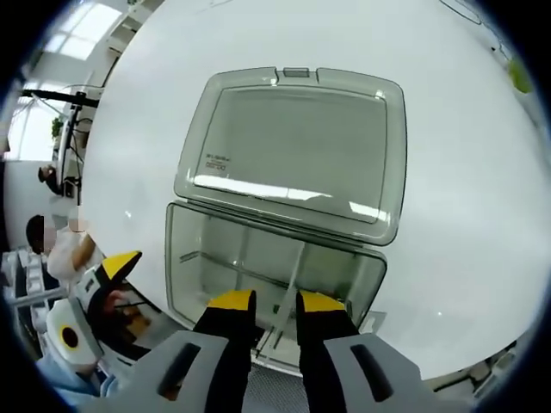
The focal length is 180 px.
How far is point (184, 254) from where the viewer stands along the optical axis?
0.502ft

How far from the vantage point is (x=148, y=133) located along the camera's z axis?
198 millimetres

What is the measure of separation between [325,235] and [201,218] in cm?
12.5

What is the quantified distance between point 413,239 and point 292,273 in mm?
109

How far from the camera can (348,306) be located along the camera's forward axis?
129 mm

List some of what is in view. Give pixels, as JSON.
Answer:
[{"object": "clear divider", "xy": [292, 274]}]

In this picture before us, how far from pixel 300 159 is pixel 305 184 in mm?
17

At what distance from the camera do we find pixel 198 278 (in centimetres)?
17.9

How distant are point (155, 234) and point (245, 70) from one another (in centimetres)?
21.7

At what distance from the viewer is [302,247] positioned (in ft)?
0.475

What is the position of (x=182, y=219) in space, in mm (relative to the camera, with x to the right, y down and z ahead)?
(-80, 8, 142)

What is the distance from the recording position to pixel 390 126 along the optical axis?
0.095m

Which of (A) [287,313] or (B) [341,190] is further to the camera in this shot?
(A) [287,313]

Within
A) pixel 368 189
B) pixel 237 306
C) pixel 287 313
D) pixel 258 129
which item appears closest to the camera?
pixel 237 306

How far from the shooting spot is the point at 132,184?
0.704 feet

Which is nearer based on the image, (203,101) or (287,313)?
(203,101)

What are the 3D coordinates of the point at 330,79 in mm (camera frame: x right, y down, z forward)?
(39, -96, 103)

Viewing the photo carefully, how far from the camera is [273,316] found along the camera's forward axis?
0.517ft
